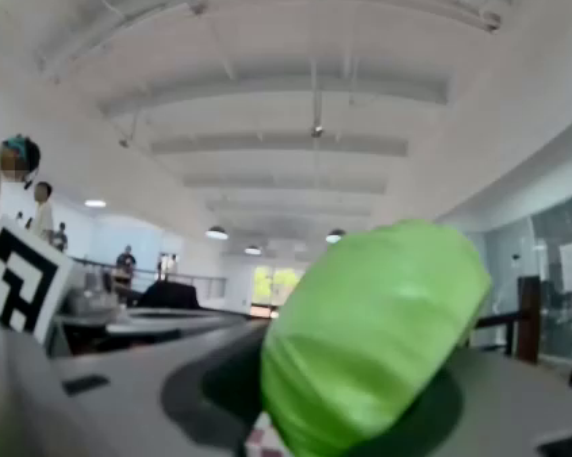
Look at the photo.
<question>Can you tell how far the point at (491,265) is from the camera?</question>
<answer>Around 118.4 in</answer>
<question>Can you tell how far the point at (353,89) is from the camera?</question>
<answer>Around 84.4 in</answer>
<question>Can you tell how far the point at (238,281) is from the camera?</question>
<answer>Around 288.8 in</answer>
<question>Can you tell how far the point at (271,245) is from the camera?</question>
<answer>Around 287.2 in</answer>
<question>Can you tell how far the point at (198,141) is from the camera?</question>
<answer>Around 163.4 in</answer>
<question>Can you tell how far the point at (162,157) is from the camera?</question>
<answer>Around 182.1 in</answer>
